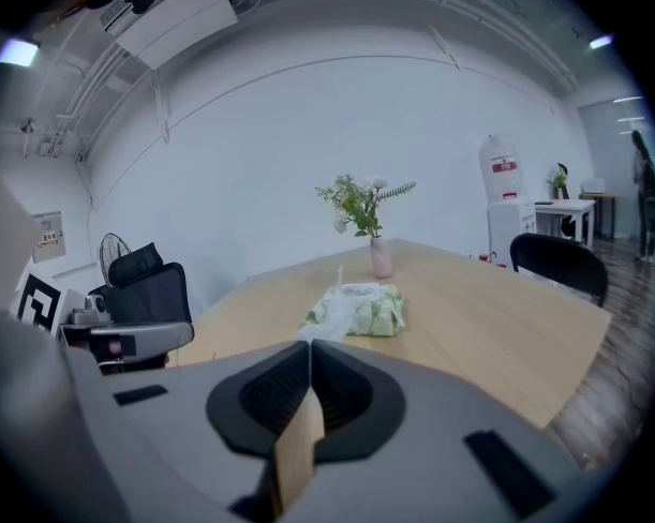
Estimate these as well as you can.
depth of the spot at <450, 305> (millimeters):
266
the spot at <418, 210> z distance from camera (millimeters):
944
the spot at <457, 280> camera distance (millimeters):
340
distance between the spot at <198, 209> and the spot at <301, 265> (millimeters):
828
the spot at <198, 209> camera range (millimeters):
898
Euclidean distance the spot at <418, 210> to the spot at <365, 151> (millimeters):
494
depth of the spot at <331, 113> (millimeters):
798
